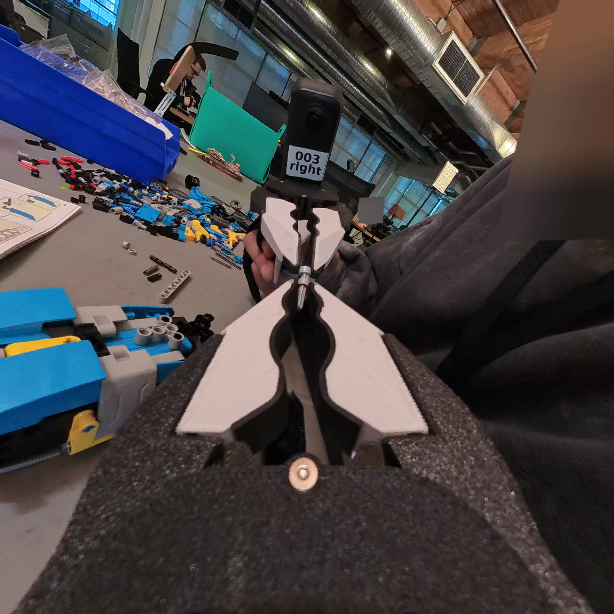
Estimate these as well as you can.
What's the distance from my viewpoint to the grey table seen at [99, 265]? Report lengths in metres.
0.247
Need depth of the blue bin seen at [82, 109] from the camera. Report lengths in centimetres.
39.6
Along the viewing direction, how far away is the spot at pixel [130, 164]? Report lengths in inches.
17.9
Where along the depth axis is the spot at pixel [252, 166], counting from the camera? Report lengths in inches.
53.8
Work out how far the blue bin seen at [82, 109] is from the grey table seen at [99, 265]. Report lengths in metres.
0.336
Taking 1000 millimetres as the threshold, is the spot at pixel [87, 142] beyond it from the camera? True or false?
false
